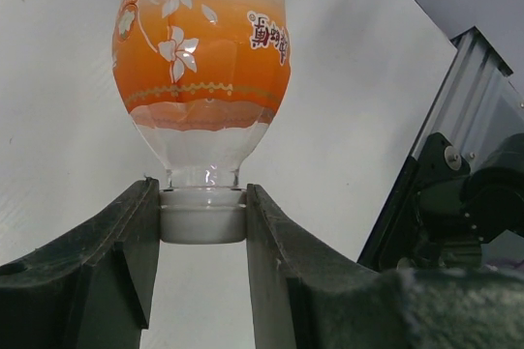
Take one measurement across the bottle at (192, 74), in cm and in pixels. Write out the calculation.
True span ≈ 5.8 cm
Edges: (114, 74), (289, 74)
Span in pixels = 289 − 114 = 175 px
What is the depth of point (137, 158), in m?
0.343
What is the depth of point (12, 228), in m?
0.291
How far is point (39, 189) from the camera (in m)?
0.304
